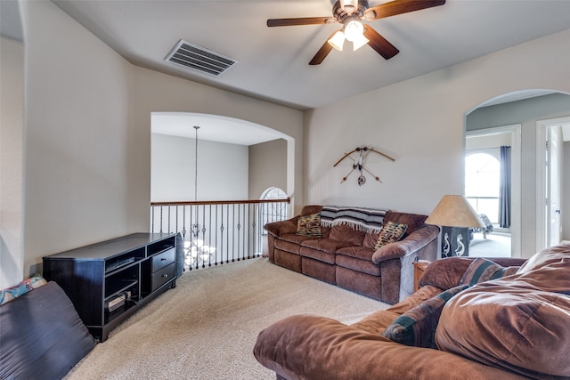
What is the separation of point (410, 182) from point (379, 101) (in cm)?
132

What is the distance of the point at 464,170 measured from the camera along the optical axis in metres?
2.97

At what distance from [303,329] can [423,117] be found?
130 inches

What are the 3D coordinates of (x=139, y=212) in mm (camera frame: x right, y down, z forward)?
(-1804, 276, 3123)

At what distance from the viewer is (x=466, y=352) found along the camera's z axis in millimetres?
656

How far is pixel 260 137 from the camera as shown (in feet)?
22.1

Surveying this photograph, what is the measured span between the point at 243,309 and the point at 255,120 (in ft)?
9.64

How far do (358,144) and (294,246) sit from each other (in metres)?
1.93

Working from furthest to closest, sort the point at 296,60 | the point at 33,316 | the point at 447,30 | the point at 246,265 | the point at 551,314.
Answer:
the point at 246,265 → the point at 296,60 → the point at 447,30 → the point at 33,316 → the point at 551,314

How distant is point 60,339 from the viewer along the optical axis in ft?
5.41

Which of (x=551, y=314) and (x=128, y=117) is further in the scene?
(x=128, y=117)

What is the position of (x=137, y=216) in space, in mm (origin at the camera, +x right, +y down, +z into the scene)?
(-1814, 329, 3104)

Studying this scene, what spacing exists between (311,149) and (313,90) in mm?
1276

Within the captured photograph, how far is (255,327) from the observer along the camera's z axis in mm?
2191

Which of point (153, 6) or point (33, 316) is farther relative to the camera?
point (153, 6)

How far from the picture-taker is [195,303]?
264 cm

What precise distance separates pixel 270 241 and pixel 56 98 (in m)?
3.09

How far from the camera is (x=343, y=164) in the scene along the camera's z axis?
4312mm

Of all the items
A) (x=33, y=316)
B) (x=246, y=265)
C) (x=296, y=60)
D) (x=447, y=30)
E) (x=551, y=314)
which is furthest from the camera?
(x=246, y=265)

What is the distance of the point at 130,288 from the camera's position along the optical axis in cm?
244

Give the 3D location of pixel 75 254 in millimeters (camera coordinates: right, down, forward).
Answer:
(-1683, 522, 2023)

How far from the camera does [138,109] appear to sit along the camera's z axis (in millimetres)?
3143
